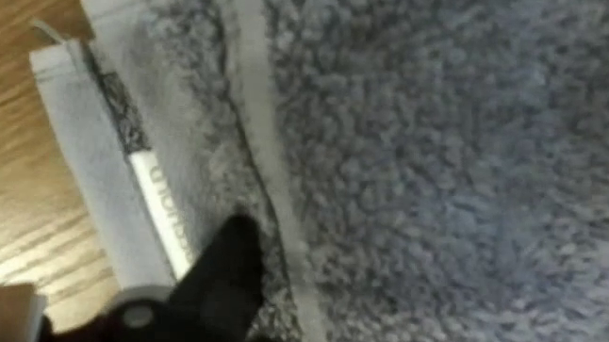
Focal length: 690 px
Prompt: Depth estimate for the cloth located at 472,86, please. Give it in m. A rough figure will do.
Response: 0.13

